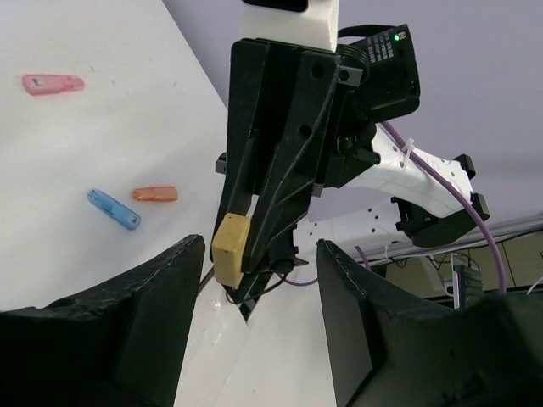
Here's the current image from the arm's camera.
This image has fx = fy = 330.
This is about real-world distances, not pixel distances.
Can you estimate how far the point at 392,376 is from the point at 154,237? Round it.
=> 54 cm
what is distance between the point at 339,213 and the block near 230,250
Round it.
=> 79 cm
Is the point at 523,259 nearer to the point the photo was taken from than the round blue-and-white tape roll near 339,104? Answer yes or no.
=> I can't find the round blue-and-white tape roll in this picture.
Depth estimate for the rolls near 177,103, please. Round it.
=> I can't spot any rolls.
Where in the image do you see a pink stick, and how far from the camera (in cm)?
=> 53,84, 48 cm
